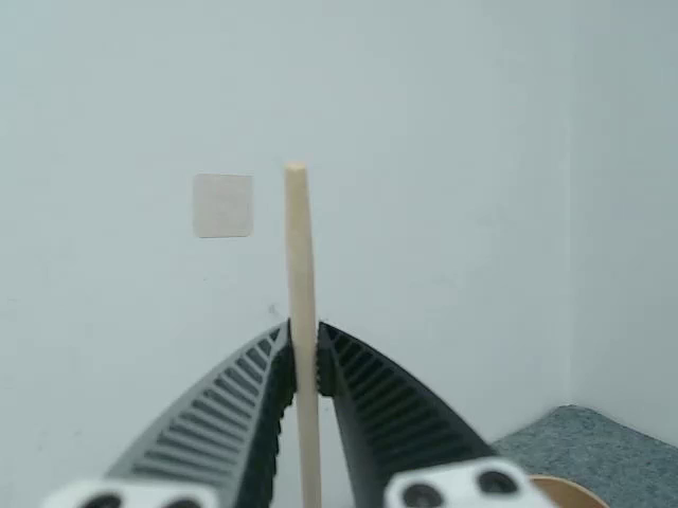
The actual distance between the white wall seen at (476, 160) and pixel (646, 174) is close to 213 mm.
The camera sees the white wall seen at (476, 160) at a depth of 578 mm.
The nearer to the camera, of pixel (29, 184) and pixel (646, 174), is pixel (29, 184).
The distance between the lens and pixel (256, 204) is 438 mm.
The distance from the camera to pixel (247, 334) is 451 mm.
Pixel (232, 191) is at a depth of 424 mm.
